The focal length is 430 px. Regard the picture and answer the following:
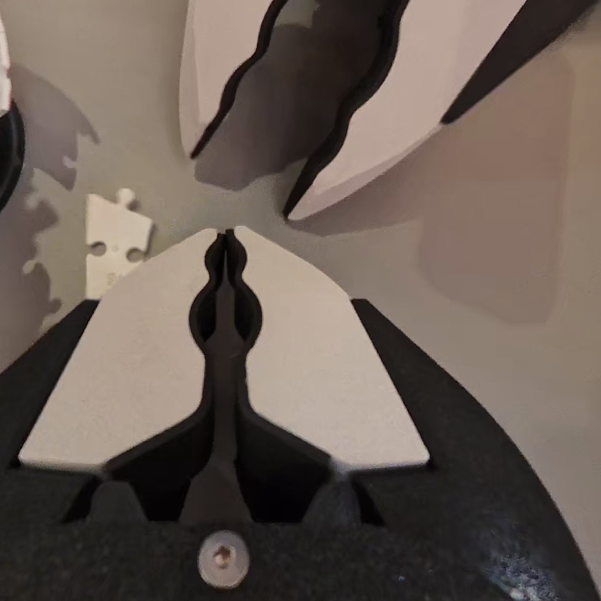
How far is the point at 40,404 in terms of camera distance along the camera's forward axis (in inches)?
2.63

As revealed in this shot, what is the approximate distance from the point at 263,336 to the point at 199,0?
9.5 centimetres

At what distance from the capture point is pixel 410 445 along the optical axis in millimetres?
71

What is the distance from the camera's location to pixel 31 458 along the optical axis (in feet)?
0.197

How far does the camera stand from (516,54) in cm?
11.5

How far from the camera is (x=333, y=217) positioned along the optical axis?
162 mm

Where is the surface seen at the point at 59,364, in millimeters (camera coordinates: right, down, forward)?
(-45, 12, 74)

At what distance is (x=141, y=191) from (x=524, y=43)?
0.124 metres

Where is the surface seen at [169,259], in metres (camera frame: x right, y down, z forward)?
(-0.034, -0.011, 0.104)

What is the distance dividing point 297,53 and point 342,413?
15.5cm

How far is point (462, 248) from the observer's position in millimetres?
168

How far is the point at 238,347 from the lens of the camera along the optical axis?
148 millimetres

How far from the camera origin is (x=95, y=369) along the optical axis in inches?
2.92

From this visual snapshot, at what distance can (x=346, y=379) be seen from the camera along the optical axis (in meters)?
0.080

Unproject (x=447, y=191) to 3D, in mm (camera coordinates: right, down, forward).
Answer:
(54, -43, 171)
